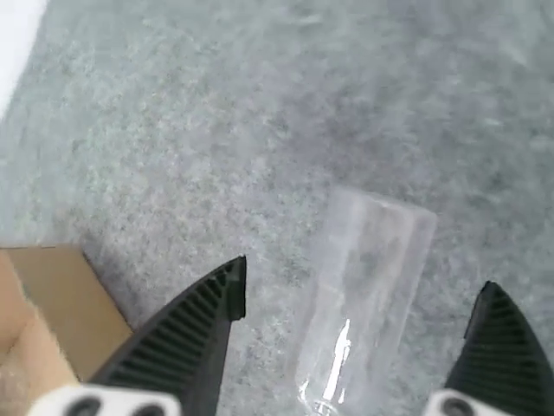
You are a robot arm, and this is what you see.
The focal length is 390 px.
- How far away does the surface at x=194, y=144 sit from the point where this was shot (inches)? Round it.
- 9 inches
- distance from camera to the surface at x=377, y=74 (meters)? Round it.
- 0.18 meters
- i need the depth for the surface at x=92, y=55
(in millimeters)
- 276 millimeters
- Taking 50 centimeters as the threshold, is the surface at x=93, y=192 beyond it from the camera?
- nope
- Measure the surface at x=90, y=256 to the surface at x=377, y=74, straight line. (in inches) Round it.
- 9 inches
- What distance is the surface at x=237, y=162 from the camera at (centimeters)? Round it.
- 21 centimeters
